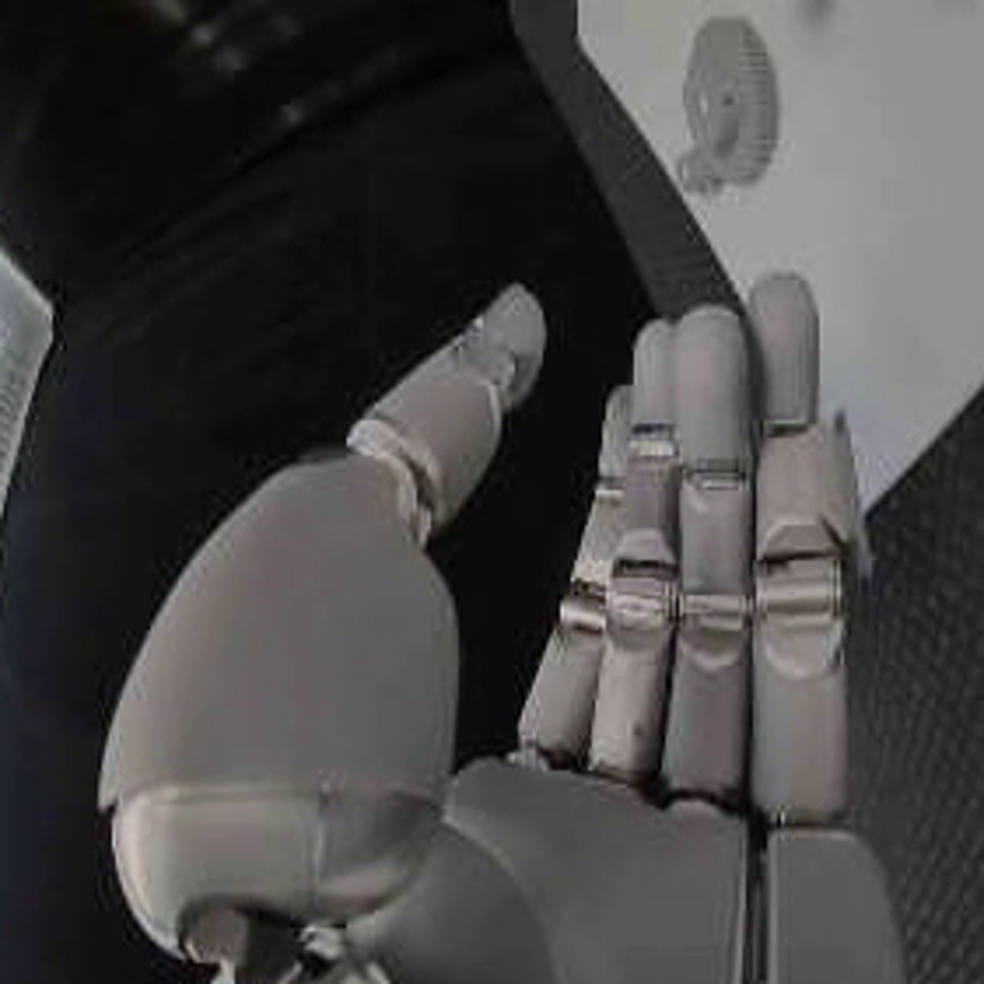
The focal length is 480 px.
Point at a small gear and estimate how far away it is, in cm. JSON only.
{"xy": [730, 78], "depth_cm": 15.8}
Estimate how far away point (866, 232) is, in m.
0.13
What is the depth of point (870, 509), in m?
0.16
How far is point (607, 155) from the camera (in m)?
0.37
